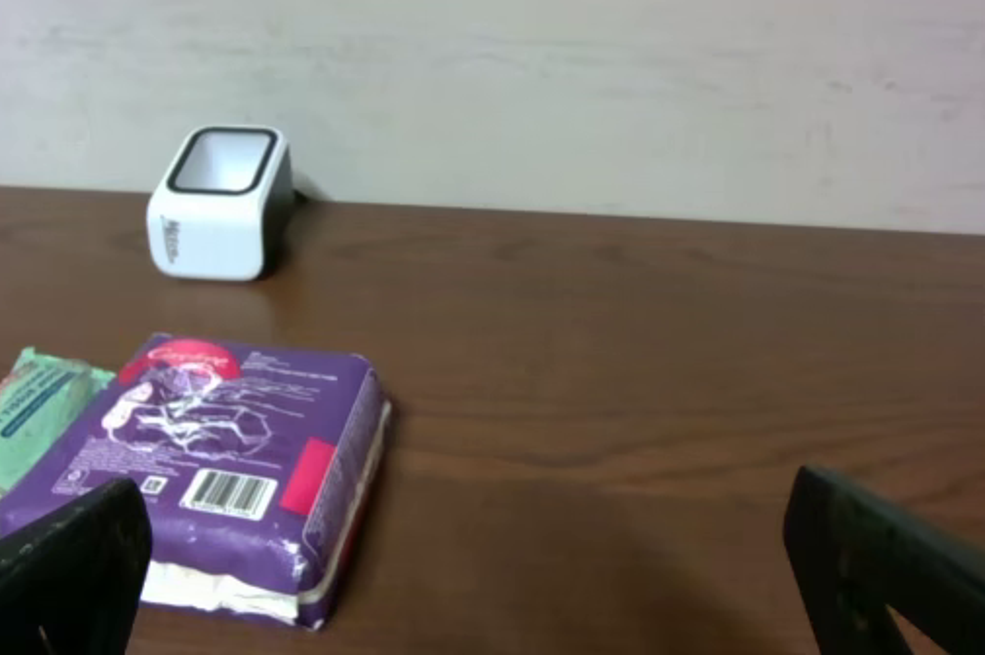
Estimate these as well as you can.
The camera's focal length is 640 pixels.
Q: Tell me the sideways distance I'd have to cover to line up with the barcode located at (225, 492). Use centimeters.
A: Close to 8.7 cm left.
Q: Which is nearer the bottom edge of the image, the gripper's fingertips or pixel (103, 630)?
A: Pixel (103, 630) is nearer the bottom of the image than the gripper's fingertips.
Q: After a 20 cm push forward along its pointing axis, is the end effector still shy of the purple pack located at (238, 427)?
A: no
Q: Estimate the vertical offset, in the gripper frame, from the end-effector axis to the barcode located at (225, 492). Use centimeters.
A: The gripper's vertical error to the barcode located at (225, 492), expressed in its own frame, is 9.1 cm down.
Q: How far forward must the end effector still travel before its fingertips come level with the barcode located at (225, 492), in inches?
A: Approximately 4.4 in.
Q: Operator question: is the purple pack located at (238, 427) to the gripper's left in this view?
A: yes
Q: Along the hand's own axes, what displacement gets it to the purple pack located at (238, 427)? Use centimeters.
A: It's 9.1 cm left, 8.5 cm down and 14.4 cm forward.
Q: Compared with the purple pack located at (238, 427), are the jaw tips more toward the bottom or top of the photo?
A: The jaw tips are nearer the bottom of the photo than the purple pack located at (238, 427).
